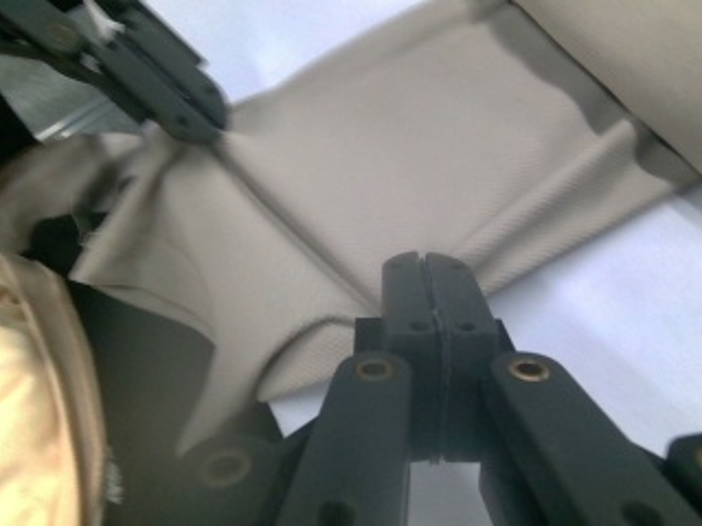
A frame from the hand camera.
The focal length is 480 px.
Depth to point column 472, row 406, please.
roughly 0.077 m

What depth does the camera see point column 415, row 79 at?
roughly 0.160 m

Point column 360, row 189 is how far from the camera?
roughly 0.136 m

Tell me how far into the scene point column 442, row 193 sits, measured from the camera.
roughly 0.125 m

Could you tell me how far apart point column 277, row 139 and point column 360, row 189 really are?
roughly 0.041 m

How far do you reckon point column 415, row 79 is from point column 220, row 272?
roughly 0.090 m

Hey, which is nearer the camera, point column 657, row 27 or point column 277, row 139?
point column 657, row 27

